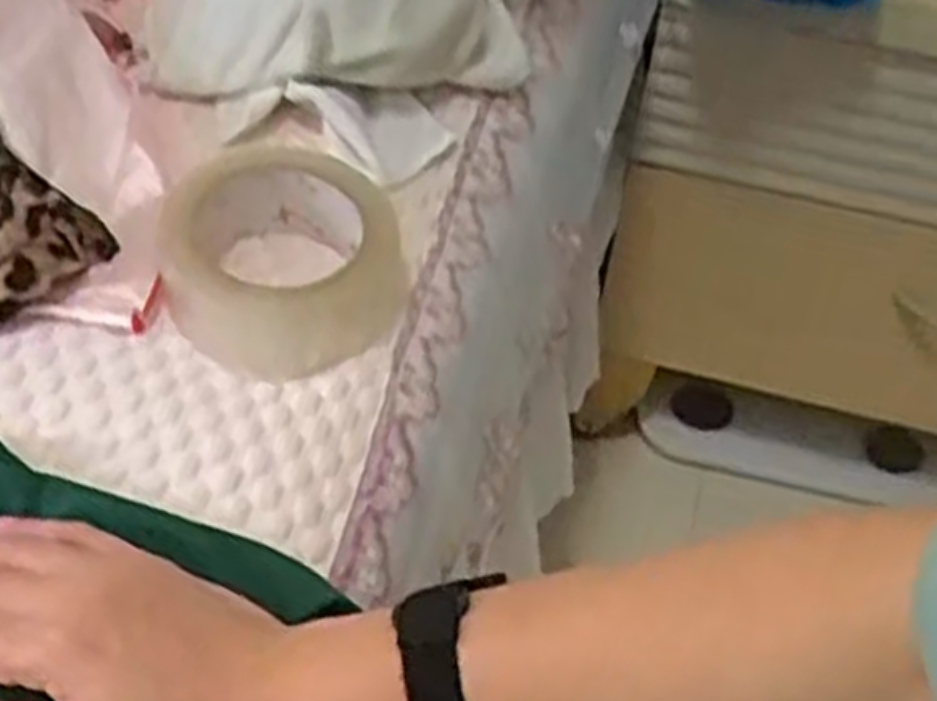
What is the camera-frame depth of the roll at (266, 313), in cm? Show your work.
Edge pixels: (158, 262), (405, 262)
Physical size across the line of sight ~ 12.0 cm
Apparent size = 405 - 158 = 247 px
Focal length ~ 1270 px
Depth = focal length * physical size / apparent size = 1270 * 12.0 / 247 = 61.7 cm
